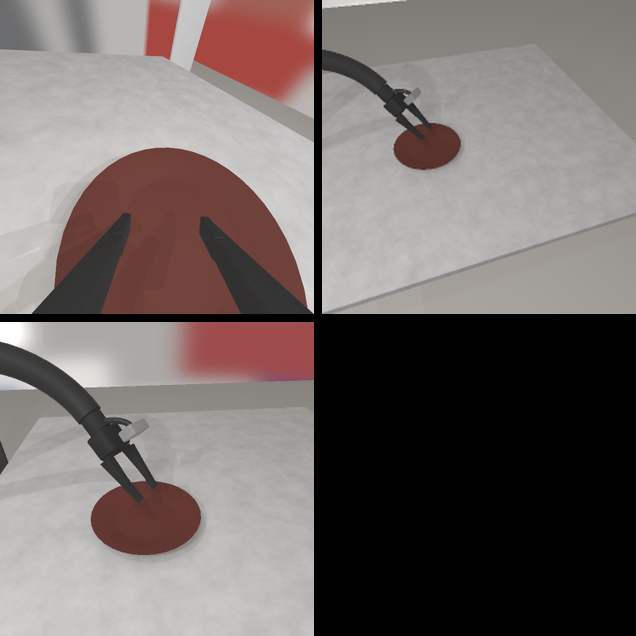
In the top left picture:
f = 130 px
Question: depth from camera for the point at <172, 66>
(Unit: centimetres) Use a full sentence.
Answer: Looking through the camera, the point at <172, 66> is about 66.6 cm away.

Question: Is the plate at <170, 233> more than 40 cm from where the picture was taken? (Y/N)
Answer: N.

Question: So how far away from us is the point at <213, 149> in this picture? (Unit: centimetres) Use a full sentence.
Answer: Looking through the camera, the point at <213, 149> is about 28.2 cm away.

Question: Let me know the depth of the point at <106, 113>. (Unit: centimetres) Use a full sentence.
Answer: The range from the camera to the point at <106, 113> is 31.1 cm.

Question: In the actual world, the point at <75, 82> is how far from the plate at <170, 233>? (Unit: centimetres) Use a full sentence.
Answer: The 3D distance between the point at <75, 82> and the plate at <170, 233> comes to 46.6 cm.

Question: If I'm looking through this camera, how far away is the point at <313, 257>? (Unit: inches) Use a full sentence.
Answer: In camera coordinates, the point at <313, 257> has a depth of 6.6 in.

